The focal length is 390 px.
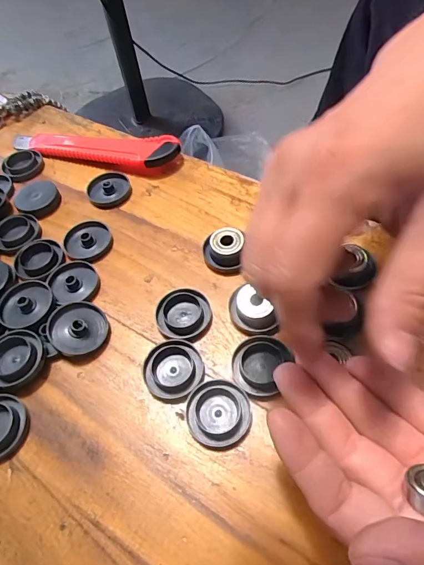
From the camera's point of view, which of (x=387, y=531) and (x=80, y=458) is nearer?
(x=387, y=531)

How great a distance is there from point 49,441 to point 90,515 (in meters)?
0.043

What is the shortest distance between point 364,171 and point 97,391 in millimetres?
174

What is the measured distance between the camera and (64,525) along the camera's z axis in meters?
0.181

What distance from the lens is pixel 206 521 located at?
6.93 inches

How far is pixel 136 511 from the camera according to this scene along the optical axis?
18.1 centimetres

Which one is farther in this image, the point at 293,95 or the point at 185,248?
the point at 293,95

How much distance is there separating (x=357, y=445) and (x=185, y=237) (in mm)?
169

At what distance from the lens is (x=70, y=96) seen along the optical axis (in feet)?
4.535

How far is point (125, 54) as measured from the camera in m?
1.035

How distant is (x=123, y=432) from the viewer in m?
0.201

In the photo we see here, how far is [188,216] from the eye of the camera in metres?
0.283

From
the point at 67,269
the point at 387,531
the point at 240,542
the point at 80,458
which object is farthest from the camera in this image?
the point at 67,269

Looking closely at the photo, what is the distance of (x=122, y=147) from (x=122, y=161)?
12 mm

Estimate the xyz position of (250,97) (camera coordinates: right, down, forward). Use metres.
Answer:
(0.117, -0.566, 1.198)

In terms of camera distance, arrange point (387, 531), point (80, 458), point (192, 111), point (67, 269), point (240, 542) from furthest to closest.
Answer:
point (192, 111), point (67, 269), point (80, 458), point (240, 542), point (387, 531)

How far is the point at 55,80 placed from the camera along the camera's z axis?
1.701 meters

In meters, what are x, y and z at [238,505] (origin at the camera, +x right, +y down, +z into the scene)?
(0.012, 0.102, 0.178)

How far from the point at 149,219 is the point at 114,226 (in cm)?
2.6

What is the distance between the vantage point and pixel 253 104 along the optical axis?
47.07 inches

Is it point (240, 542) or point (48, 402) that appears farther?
point (48, 402)

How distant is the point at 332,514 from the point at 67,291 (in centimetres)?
19.1

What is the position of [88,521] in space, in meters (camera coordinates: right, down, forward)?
(-0.057, 0.111, 0.181)
